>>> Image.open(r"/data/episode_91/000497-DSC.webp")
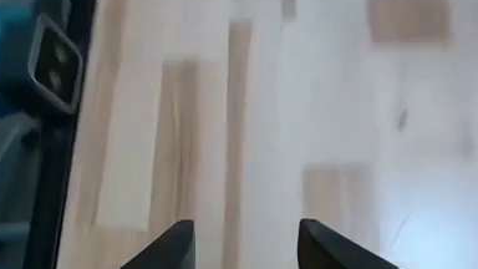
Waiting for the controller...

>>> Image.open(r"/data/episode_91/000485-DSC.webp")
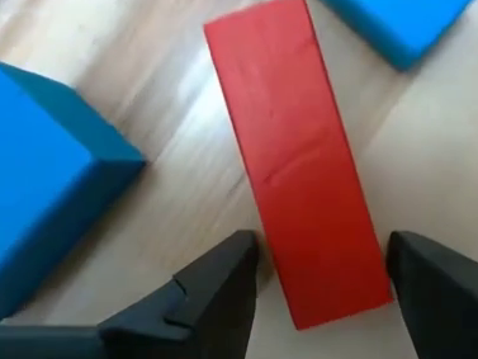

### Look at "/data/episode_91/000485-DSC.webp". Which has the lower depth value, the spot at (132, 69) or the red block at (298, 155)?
For the spot at (132, 69) versus the red block at (298, 155), closer to the camera is the red block at (298, 155).

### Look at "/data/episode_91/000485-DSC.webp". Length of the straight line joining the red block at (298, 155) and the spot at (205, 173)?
A string stretched from the red block at (298, 155) to the spot at (205, 173) would measure 3.1 centimeters.

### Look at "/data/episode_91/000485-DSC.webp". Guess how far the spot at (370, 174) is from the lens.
The spot at (370, 174) has a depth from the camera of 10.4 centimeters.

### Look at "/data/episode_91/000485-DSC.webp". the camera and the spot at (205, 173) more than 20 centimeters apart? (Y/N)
N.

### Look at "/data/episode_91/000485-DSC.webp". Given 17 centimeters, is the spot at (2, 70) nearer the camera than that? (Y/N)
Y.

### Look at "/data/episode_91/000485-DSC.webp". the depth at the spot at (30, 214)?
The camera sees the spot at (30, 214) at a depth of 8.2 centimeters.

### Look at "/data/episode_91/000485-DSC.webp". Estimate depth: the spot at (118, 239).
Looking through the camera, the spot at (118, 239) is about 11.2 centimeters away.

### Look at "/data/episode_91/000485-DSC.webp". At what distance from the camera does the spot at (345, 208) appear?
Seen from the camera, the spot at (345, 208) lies at a depth of 8.6 centimeters.

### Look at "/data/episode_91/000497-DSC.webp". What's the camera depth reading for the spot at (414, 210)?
From where the picture was taken, the spot at (414, 210) is about 21.4 centimeters away.

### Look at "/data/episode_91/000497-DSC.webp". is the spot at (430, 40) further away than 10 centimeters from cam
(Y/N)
Y.

